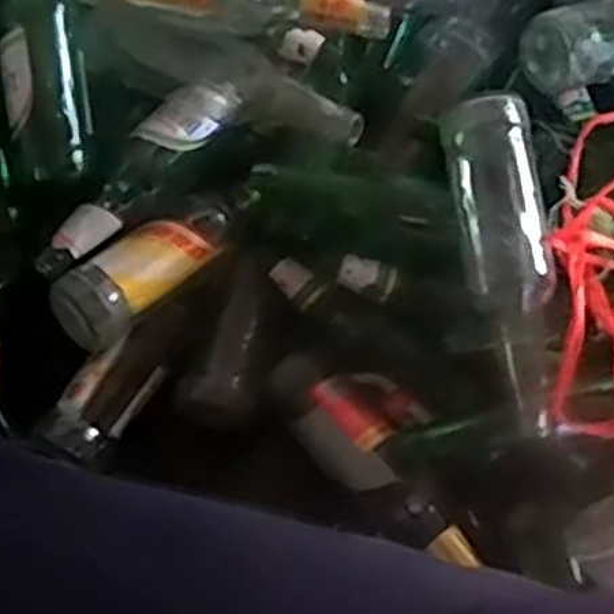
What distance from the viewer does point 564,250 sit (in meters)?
0.767

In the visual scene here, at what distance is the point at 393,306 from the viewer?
2.763ft

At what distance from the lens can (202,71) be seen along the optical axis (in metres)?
0.800

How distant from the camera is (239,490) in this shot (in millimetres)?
884

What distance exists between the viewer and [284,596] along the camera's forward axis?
0.396m

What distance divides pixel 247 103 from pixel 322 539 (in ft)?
1.552

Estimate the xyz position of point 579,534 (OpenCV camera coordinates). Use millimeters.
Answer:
(210, 175, 786)

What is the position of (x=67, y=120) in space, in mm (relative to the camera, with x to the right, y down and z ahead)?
(-197, -153, 796)

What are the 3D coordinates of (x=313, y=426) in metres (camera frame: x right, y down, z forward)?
(0.005, 0.102, 0.850)

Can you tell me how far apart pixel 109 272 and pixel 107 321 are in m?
0.042

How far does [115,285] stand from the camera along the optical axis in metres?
0.795

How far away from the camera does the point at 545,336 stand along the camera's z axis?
2.605ft

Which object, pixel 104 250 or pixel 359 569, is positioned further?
pixel 104 250

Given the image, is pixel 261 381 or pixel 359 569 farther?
pixel 261 381

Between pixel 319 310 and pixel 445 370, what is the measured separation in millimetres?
118

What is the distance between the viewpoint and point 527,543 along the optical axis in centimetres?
80.5

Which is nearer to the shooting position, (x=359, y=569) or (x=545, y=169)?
(x=359, y=569)

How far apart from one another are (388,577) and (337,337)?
0.456 metres

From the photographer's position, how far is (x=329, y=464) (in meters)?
0.850

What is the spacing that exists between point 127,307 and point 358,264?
0.632 feet

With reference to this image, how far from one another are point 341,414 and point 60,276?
0.853ft
